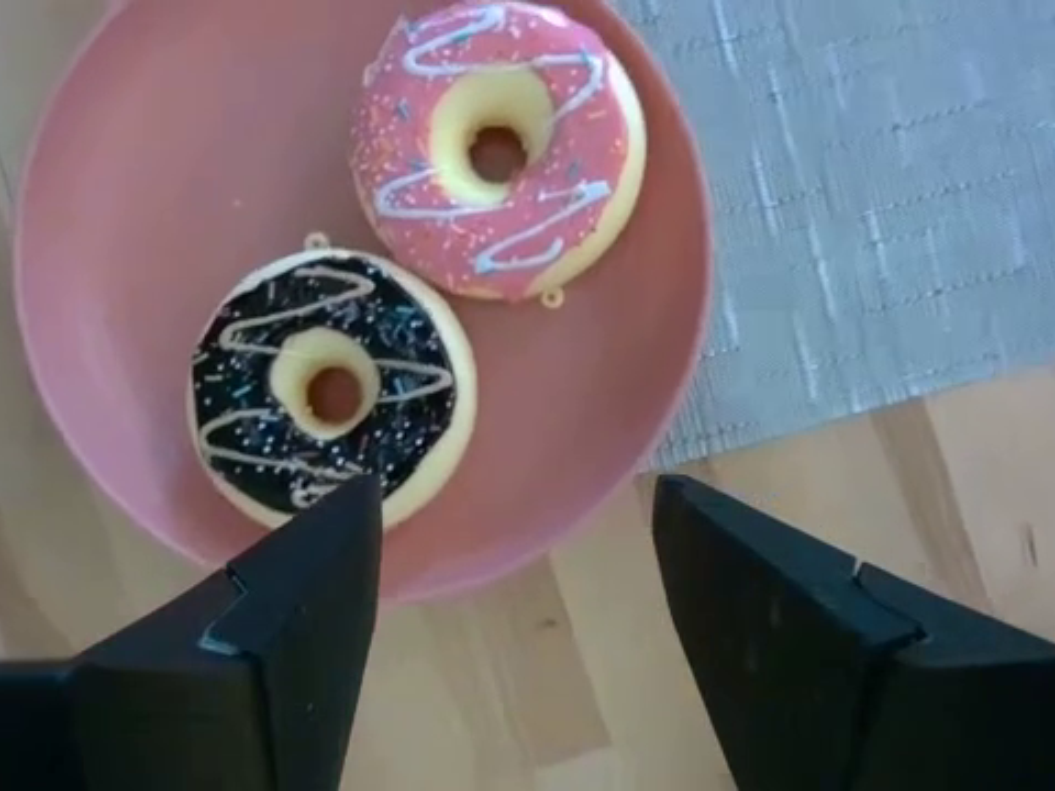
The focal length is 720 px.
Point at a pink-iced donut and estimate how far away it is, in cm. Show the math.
Pixel: (484, 67)
Endpoints: (352, 151), (645, 151)
Size in the image = 645 − 352 = 293 px
Real size ≈ 7.9 cm
Depth = focal length × real size / size in the image = 720 × 7.9 / 293 = 19.4 cm
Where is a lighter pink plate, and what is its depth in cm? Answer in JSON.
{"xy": [187, 179], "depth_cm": 21.8}
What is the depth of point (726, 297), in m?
0.230
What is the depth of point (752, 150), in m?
0.229
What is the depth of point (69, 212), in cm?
21.0
